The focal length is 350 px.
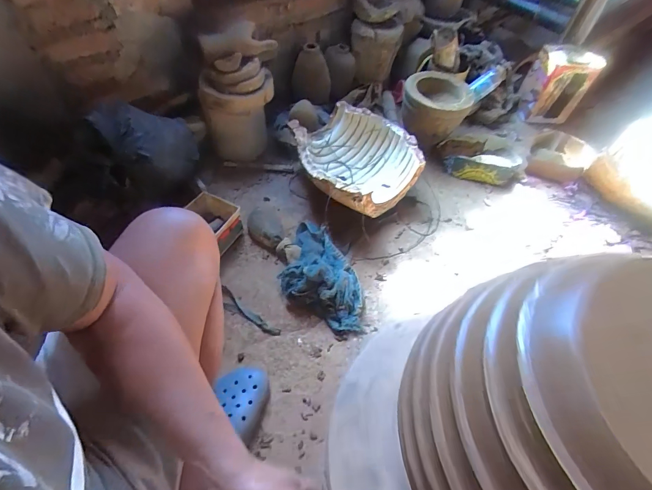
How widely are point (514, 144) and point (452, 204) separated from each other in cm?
46.1

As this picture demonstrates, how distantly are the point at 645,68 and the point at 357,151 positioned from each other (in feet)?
3.781

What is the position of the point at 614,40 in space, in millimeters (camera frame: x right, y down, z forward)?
(1032, -732, 1241)

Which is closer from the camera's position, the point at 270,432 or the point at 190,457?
the point at 190,457

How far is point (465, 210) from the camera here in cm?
100.8

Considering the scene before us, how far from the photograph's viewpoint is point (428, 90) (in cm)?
108.4

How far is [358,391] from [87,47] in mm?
957

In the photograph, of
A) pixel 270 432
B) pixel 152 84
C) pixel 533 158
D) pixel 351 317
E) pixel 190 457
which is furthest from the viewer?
pixel 533 158

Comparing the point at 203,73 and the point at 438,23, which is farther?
the point at 438,23

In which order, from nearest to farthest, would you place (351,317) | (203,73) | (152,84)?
(351,317) → (203,73) → (152,84)

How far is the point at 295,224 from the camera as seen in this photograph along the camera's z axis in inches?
39.02

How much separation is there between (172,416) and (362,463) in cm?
24.3

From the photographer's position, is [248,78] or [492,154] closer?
[248,78]

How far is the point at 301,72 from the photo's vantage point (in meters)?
1.206

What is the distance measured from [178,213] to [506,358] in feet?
1.398

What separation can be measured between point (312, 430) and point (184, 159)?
0.669 m

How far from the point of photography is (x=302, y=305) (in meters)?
0.817

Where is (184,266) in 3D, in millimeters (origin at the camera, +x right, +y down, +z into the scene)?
(-196, 30, 481)

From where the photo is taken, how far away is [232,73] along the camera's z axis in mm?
921

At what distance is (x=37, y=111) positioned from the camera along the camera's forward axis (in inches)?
28.89

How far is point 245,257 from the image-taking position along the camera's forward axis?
89.8 centimetres

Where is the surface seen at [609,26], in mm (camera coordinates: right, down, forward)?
(977, -754, 1196)

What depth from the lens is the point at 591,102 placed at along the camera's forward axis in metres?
1.370
